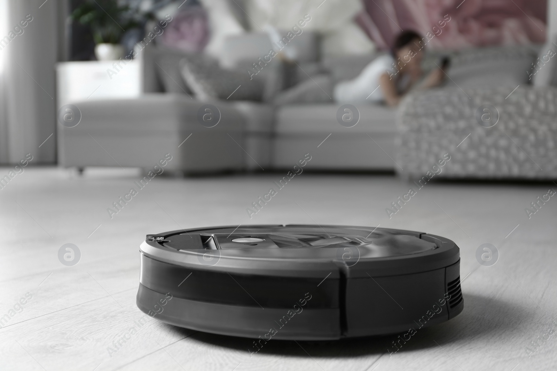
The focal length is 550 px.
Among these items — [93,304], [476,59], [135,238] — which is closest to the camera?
[93,304]

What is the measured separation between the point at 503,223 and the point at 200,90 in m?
2.70

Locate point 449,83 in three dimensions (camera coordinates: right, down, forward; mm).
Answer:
(1189, -705, 3822)

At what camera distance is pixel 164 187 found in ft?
8.56

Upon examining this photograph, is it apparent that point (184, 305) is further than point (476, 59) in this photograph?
No

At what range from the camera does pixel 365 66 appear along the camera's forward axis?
14.3 ft

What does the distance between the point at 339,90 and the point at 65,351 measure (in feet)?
12.1

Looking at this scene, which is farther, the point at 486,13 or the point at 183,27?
the point at 183,27

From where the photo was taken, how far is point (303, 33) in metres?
4.74

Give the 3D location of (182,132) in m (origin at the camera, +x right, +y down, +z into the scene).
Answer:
(-0.54, -0.30, 3.11)

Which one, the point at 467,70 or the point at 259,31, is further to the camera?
the point at 259,31

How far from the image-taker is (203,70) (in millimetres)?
3865

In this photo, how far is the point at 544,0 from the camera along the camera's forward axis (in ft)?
13.6

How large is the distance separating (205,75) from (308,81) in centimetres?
87

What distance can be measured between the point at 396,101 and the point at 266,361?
327 centimetres

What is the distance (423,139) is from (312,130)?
1.04 meters

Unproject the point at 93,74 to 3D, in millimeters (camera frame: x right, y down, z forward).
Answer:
(-1660, -998, 4953)

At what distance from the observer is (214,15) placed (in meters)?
5.27

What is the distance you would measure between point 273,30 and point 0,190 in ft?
9.58

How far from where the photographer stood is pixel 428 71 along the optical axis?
13.1 feet

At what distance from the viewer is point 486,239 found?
3.92ft

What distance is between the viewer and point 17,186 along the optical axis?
8.80 feet

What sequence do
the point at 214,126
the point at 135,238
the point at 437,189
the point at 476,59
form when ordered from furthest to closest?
the point at 476,59 → the point at 214,126 → the point at 437,189 → the point at 135,238
